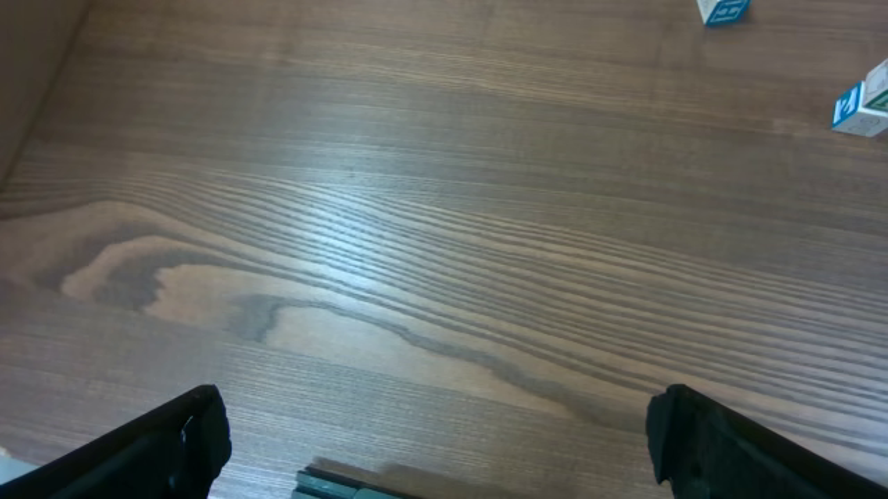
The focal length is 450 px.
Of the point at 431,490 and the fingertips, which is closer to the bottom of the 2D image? the point at 431,490
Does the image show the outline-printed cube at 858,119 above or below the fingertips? above
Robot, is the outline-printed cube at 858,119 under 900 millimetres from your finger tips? yes
